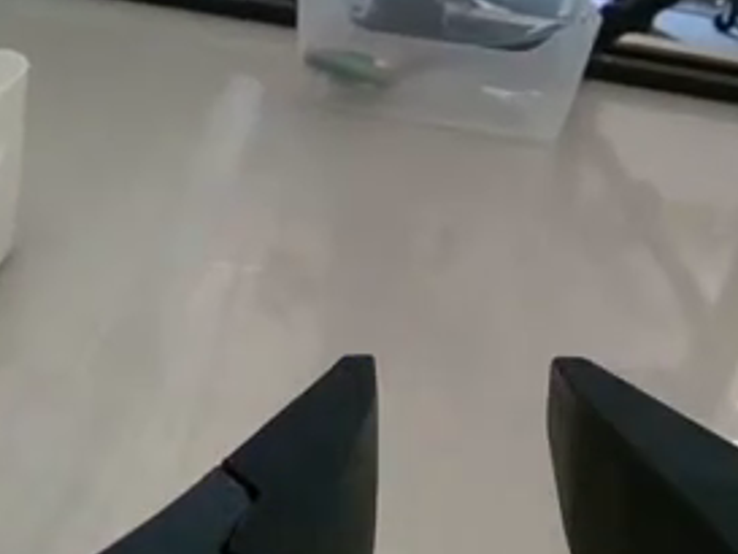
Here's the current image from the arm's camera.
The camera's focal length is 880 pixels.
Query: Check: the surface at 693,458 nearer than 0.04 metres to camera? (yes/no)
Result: no
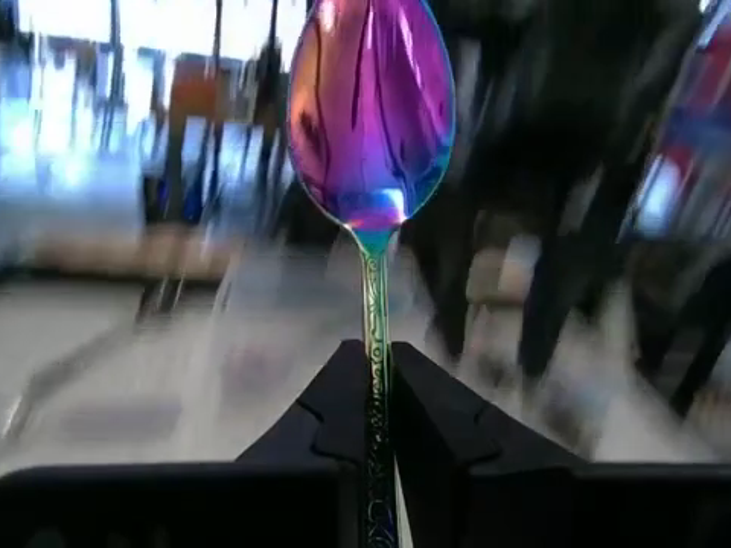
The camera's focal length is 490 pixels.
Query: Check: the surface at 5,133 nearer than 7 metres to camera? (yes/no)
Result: yes
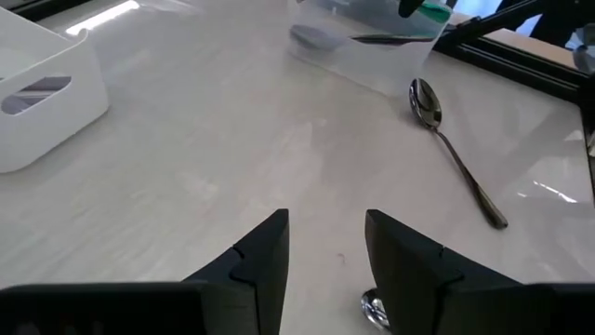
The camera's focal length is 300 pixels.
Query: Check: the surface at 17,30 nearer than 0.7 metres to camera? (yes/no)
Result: yes
